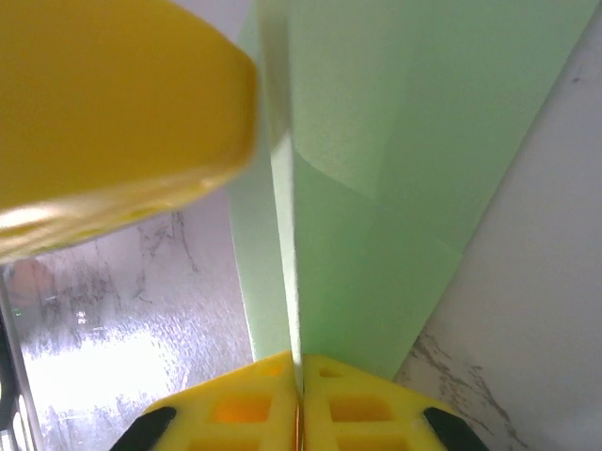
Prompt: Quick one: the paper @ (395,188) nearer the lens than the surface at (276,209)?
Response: yes

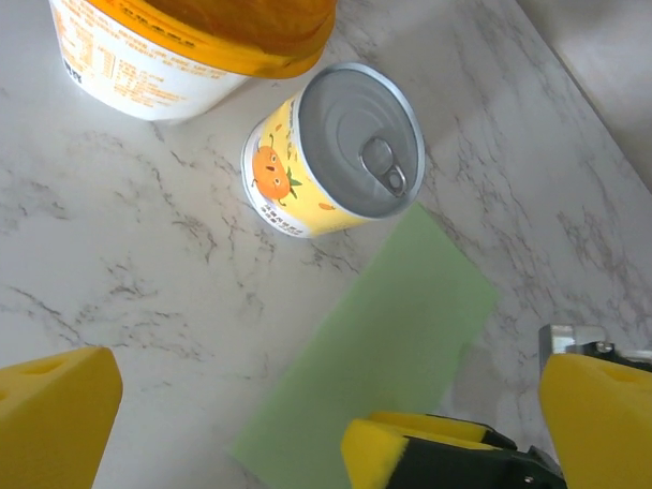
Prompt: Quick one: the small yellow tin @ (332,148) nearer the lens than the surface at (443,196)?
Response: yes

